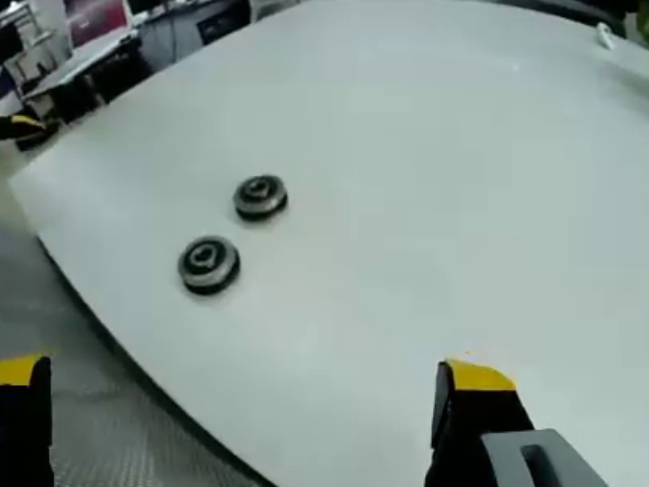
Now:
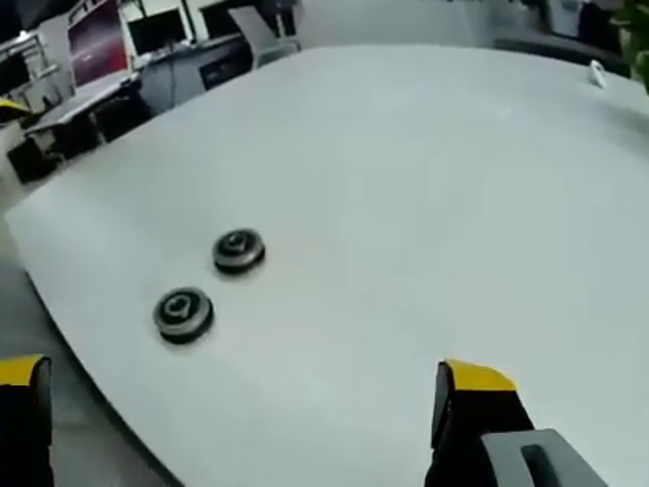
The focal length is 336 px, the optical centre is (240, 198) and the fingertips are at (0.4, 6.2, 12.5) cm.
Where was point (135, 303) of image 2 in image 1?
[156, 258]
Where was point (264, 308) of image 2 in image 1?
[289, 257]
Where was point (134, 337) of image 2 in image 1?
[158, 289]
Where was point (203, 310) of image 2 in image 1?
[229, 259]
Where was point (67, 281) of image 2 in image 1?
[81, 244]
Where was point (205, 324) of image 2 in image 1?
[231, 274]
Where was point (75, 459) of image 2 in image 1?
[99, 428]
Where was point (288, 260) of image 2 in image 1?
[308, 209]
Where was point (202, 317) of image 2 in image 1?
[228, 267]
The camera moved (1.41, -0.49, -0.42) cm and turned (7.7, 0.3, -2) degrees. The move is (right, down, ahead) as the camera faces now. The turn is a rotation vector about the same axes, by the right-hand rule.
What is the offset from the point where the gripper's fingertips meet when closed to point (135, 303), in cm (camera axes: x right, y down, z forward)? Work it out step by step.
In image 1: (156, 258)
Lens distortion: too large to triangulate
Estimated depth ≈ 26.5 cm
Right of the camera ≈ -8.9 cm
Down from the camera ≈ 8.9 cm
From the fingertips = (right, down, depth) - fingertips = (-8.9, 8.9, 26.5) - (0.4, 6.2, 12.5) = (-9.3, 2.7, 14.0) cm
If I closed now, would that point be between the fingertips? no
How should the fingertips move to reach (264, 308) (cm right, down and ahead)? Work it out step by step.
In image 1: (289, 257)
Lens distortion: small
Without the rotation = (289, 257) rotated by (-7.7, -0.3, 2) degrees = (286, 307)
Shift in x = 286 - 264 = 22 px
Pixels from centre = 286 - 240 = 46 px
Depth = (focal length · move right - pixels from centre · move ahead) / shift = (336 · 1.41 - 46 · (-0.42)) / 22 = (473.76 - (-19.32)) / 22 = 493.08 / 22 = 22.4 cm
Right of the camera ≈ 1.6 cm
Down from the camera ≈ 7.6 cm
From the fingertips = (right, down, depth) - fingertips = (1.6, 7.6, 22.4) - (0.4, 6.2, 12.5) = (1.2, 1.4, 9.9) cm
If I closed now, would that point be between the fingertips? no
